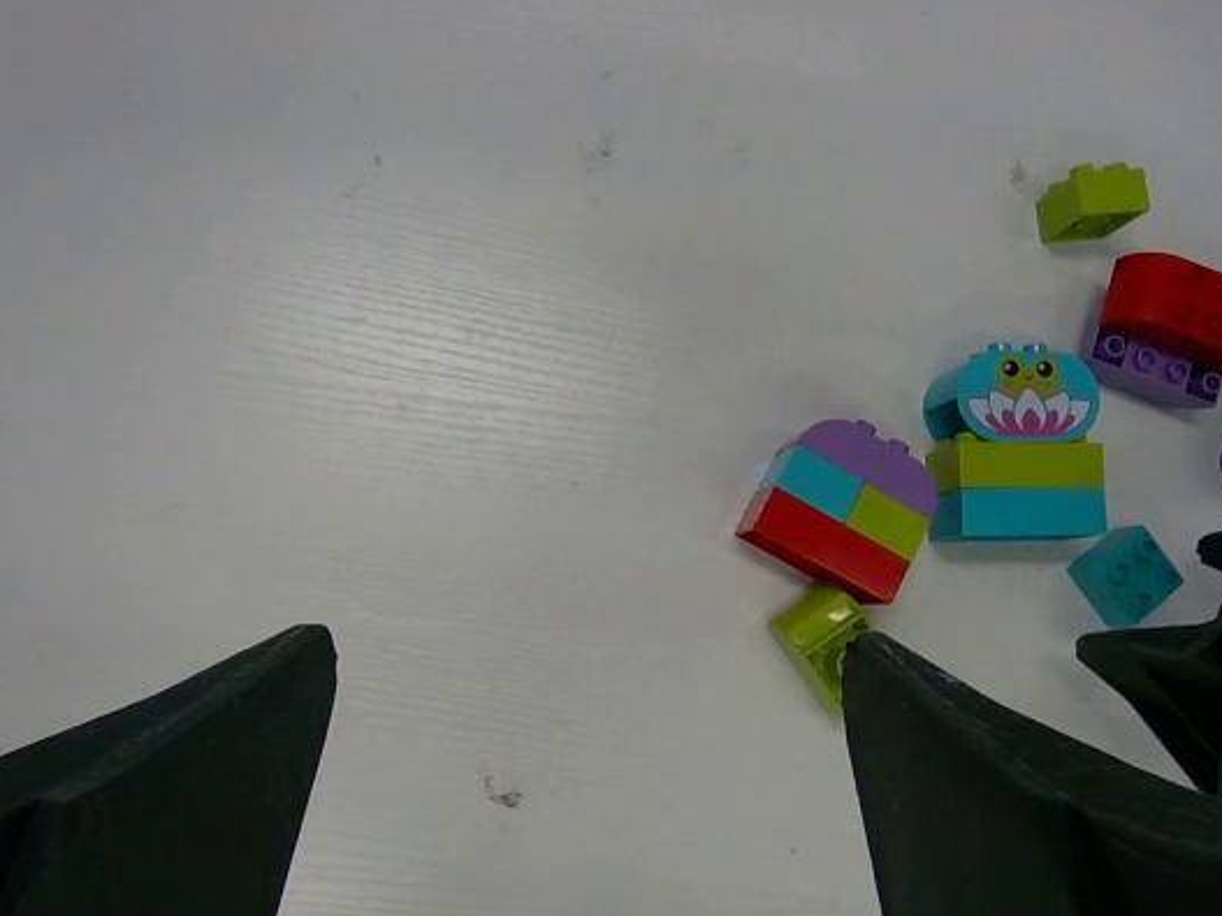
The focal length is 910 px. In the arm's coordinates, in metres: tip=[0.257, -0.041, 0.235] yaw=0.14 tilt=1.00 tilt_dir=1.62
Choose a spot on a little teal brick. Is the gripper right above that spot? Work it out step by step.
Little teal brick: pixel (1125, 576)
Spot straight below the gripper: (524, 647)
Offset right in the picture ≈ 0.249 m
Offset up in the picture ≈ 0.031 m
Picture right, in the arm's axes = (cos(yaw), sin(yaw)) = (cos(0.14), sin(0.14)) = (0.990, 0.140)
Picture up, in the arm's axes = (-sin(yaw), cos(yaw)) = (-0.140, 0.990)
Move = offset right × picture right + offset up × picture up = 0.249 × (0.990, 0.140) + 0.031 × (-0.140, 0.990) = (0.242, 0.066) m
New position = tip + move = (0.257, -0.041) + (0.242, 0.066) = (0.499, 0.025) m
Distance to move = √(0.242² + 0.066²) = 0.251 m
Lined up (within 0.02 m)? 0.251 ≥ 0.02, so no
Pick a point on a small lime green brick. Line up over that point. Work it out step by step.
Small lime green brick: pixel (1095, 200)
Spot straight below the gripper: (524, 647)
Offset right in the picture ≈ 0.232 m
Offset up in the picture ≈ 0.186 m
Picture right, in the arm's axes = (cos(yaw), sin(yaw)) = (cos(0.14), sin(0.14)) = (0.990, 0.140)
Picture up, in the arm's axes = (-sin(yaw), cos(yaw)) = (-0.140, 0.990)
Move = offset right × picture right + offset up × picture up = 0.232 × (0.990, 0.140) + 0.186 × (-0.140, 0.990) = (0.204, 0.217) m
New position = tip + move = (0.257, -0.041) + (0.204, 0.217) = (0.461, 0.176) m
Distance to move = √(0.204² + 0.217²) = 0.298 m
Already lined up (within 0.02 m)? 0.298 ≥ 0.02, so no
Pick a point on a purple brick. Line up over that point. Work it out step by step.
Purple brick: pixel (847, 444)
Spot straight below the gripper: (524, 647)
Offset right in the picture ≈ 0.122 m
Offset up in the picture ≈ 0.080 m
Picture right, in the arm's axes = (cos(yaw), sin(yaw)) = (cos(0.14), sin(0.14)) = (0.990, 0.140)
Picture up, in the arm's axes = (-sin(yaw), cos(yaw)) = (-0.140, 0.990)
Move = offset right × picture right + offset up × picture up = 0.122 × (0.990, 0.140) + 0.080 × (-0.140, 0.990) = (0.110, 0.096) m
New position = tip + move = (0.257, -0.041) + (0.110, 0.096) = (0.367, 0.055) m
Distance to move = √(0.110² + 0.096²) = 0.146 m
Already lined up (within 0.02 m)? 0.146 ≥ 0.02, so no
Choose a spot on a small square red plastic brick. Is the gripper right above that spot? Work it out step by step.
Small square red plastic brick: pixel (1188, 309)
Spot straight below the gripper: (524, 647)
Offset right in the picture ≈ 0.267 m
Offset up in the picture ≈ 0.139 m
Picture right, in the arm's axes = (cos(yaw), sin(yaw)) = (cos(0.14), sin(0.14)) = (0.990, 0.140)
Picture up, in the arm's axes = (-sin(yaw), cos(yaw)) = (-0.140, 0.990)
Move = offset right × picture right + offset up × picture up = 0.267 × (0.990, 0.140) + 0.139 × (-0.140, 0.990) = (0.245, 0.175) m
New position = tip + move = (0.257, -0.041) + (0.245, 0.175) = (0.502, 0.134) m
Distance to move = √(0.245² + 0.175²) = 0.301 m
Lined up (within 0.02 m)? 0.301 ≥ 0.02, so no
